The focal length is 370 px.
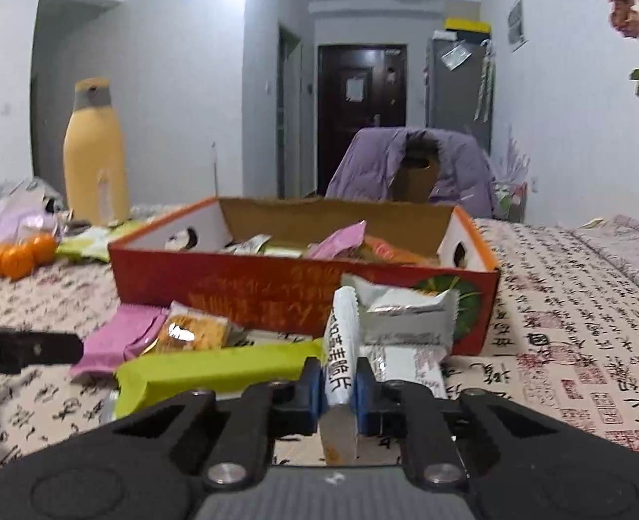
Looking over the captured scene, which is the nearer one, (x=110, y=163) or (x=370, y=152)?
(x=110, y=163)

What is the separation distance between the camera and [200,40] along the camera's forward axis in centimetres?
250.6

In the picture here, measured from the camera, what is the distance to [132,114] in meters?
2.817

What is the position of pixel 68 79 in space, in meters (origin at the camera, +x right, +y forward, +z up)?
(-2.653, 2.833, 1.926)

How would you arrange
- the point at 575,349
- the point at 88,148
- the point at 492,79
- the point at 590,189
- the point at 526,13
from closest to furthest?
the point at 575,349, the point at 88,148, the point at 590,189, the point at 526,13, the point at 492,79

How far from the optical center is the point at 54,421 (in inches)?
6.95

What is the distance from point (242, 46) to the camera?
248.3cm

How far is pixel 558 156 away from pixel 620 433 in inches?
63.34

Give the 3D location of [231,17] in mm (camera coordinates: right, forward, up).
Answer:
(-723, 2407, 1941)

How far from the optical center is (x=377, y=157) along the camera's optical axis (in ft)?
4.009

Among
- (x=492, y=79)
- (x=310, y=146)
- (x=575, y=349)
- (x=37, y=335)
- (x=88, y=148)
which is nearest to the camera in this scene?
(x=37, y=335)

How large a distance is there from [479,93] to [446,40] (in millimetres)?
536

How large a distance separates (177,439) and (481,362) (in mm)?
239

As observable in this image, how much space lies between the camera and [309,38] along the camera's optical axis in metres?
4.064

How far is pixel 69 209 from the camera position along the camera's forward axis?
0.625 meters

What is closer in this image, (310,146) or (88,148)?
(88,148)

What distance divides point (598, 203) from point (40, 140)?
15.845ft

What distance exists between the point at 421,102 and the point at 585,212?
3716 millimetres

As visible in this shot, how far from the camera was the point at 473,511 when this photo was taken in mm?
43

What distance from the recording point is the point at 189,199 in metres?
2.979

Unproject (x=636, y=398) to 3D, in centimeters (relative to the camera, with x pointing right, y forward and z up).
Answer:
(23.3, 17.9, -9.8)

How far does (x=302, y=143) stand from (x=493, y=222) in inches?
152.60

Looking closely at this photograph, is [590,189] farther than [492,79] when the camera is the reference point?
No
